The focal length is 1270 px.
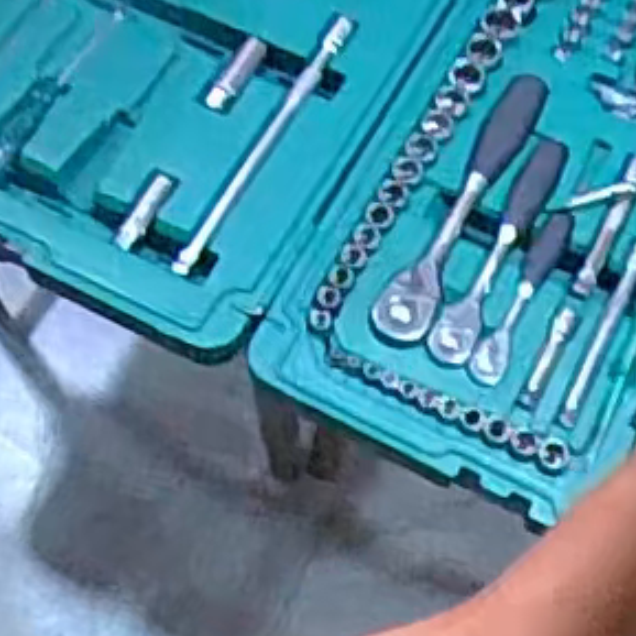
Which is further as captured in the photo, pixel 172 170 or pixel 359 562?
pixel 359 562

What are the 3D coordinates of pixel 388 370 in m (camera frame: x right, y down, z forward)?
(0.046, 0.034, 0.840)

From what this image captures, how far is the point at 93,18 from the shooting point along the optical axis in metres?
0.98

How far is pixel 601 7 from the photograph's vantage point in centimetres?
97.5

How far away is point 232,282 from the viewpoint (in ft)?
2.85

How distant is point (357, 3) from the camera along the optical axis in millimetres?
979

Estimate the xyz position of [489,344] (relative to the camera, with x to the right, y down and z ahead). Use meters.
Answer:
(0.115, 0.017, 0.850)

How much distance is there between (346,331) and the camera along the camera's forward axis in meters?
0.85

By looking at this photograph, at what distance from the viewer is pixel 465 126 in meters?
0.93

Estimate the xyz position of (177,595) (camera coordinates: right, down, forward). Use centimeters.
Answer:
(-13.3, 26.1, 123.4)

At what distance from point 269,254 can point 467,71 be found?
0.21 metres

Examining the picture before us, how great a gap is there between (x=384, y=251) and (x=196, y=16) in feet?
0.84

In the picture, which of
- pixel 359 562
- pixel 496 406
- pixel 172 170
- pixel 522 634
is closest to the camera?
pixel 522 634

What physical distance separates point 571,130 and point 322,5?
21.6 cm

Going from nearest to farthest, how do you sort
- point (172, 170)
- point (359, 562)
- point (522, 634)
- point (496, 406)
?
point (522, 634)
point (496, 406)
point (172, 170)
point (359, 562)

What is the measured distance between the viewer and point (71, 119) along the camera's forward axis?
93.8cm

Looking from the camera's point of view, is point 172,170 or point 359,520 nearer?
point 172,170

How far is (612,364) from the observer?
0.84m

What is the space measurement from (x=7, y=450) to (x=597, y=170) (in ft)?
2.20

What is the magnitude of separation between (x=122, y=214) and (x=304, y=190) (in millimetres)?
131

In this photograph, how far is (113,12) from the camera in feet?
3.25

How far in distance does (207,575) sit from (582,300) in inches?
21.28

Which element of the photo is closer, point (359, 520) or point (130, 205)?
point (130, 205)
